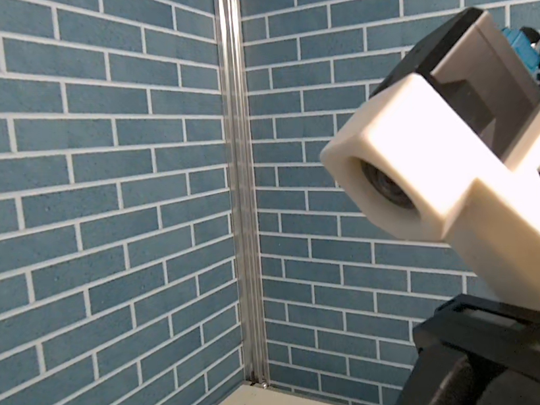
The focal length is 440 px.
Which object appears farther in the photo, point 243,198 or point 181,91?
point 243,198

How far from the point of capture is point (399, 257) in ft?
2.332

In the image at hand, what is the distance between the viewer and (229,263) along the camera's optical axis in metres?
0.870

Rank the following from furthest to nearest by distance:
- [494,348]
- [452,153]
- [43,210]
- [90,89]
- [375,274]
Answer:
[375,274]
[90,89]
[43,210]
[494,348]
[452,153]

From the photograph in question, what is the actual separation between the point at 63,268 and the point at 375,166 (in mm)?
598

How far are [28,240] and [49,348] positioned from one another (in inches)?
5.01

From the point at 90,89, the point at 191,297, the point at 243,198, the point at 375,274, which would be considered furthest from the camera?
the point at 243,198

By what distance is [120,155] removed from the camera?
682mm

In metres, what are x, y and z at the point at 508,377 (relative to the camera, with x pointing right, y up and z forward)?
(0.061, -0.042, 0.103)

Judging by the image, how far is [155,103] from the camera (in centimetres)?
72.7

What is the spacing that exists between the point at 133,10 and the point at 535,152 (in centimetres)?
68.6

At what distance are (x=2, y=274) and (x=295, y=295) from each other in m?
0.448

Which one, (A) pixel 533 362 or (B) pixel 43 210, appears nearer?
(A) pixel 533 362

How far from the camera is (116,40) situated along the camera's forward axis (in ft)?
2.197

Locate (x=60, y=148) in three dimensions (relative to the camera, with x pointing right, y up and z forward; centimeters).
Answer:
(-24.6, 6.4, 61.9)

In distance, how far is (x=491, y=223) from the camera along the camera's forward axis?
0.098m

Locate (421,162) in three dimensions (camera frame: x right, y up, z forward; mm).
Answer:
(31, 7, 87)

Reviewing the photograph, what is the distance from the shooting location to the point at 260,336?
35.56 inches

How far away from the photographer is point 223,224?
33.67 inches

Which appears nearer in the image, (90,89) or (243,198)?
(90,89)

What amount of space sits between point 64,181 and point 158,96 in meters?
0.183

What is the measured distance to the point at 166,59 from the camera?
741mm

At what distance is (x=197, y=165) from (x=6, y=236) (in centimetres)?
29.4
